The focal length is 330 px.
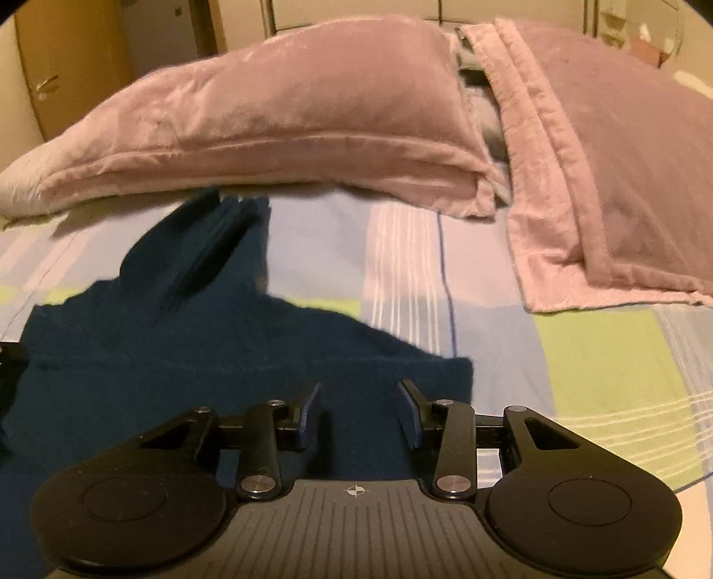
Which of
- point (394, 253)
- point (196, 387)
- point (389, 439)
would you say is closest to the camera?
point (389, 439)

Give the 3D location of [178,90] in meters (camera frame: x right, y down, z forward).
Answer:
(-0.264, -0.327, 0.361)

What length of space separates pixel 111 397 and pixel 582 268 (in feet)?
1.31

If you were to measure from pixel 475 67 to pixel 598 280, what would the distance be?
0.34m

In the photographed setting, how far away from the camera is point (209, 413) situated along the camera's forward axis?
8.7 centimetres

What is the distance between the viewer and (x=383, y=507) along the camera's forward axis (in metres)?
0.05

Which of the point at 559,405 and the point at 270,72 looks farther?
the point at 270,72

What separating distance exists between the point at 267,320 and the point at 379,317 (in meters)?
0.08

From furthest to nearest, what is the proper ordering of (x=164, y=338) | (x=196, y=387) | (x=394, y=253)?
(x=394, y=253)
(x=164, y=338)
(x=196, y=387)

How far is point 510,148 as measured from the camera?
0.31m

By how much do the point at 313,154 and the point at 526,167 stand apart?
22.9 cm

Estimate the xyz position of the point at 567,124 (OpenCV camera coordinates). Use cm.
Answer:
(21.6, -19.1, 25.3)

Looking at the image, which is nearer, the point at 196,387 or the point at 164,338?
the point at 196,387

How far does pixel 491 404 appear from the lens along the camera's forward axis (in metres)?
0.19

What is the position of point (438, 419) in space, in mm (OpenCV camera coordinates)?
(25, 33, 95)

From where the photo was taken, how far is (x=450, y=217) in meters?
0.32

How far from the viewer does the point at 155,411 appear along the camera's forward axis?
0.17 meters

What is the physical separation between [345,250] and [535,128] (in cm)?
24.4

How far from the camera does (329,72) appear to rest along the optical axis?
0.31 meters

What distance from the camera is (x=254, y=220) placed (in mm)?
315

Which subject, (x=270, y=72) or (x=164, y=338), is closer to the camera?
(x=164, y=338)

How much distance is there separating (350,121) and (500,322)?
0.823 ft

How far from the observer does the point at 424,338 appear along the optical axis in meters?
0.23
